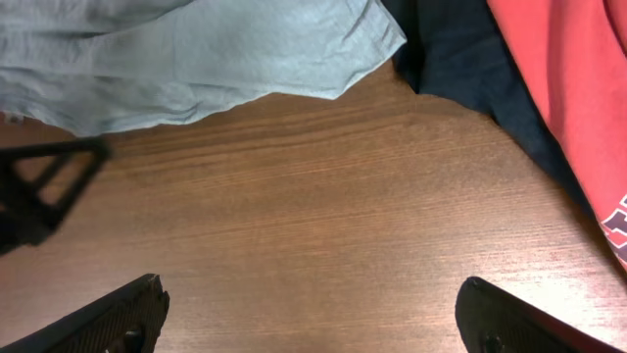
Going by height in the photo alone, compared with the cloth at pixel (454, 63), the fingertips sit lower.
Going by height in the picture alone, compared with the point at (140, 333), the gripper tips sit higher.
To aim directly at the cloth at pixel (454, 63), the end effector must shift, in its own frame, up.
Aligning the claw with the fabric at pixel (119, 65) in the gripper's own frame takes 19.9 centimeters to the left and 4.0 centimeters up.
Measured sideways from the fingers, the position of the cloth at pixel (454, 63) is 11.0 centimeters to the right.
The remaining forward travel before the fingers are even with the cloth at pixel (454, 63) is 18.9 centimeters.
